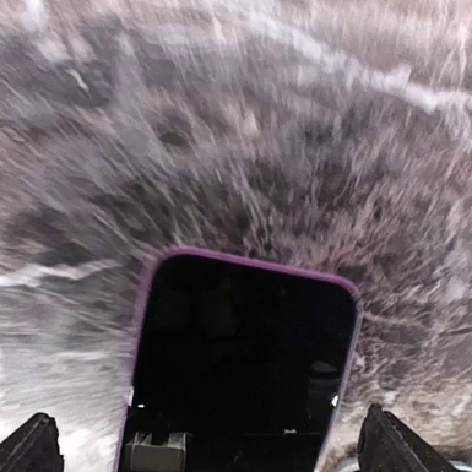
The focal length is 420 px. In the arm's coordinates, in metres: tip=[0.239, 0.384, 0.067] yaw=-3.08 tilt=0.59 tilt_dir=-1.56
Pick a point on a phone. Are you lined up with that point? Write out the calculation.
Phone: pixel (248, 342)
Where the gripper would land: (208, 399)
Gap right in the image ≈ 0.013 m
Gap up in the image ≈ 0.020 m
Image right, in the arm's axes = (cos(yaw), sin(yaw)) = (cos(-3.08), sin(-3.08)) = (-0.998, -0.062)
Image up, in the arm's axes = (-sin(yaw), cos(yaw)) = (0.062, -0.998)
Move = gap right · image right + gap up · image up = 0.013 · (-0.998, -0.062) + 0.020 · (0.062, -0.998) = (-0.012, -0.021) m
Goal = tip + move = (0.239, 0.384) + (-0.012, -0.021) = (0.227, 0.363) m
Length of the move = √((-0.012)² + (-0.021)²) = 0.024 m
Lined up (within 0.02 m)? 0.024 ≥ 0.02, so no
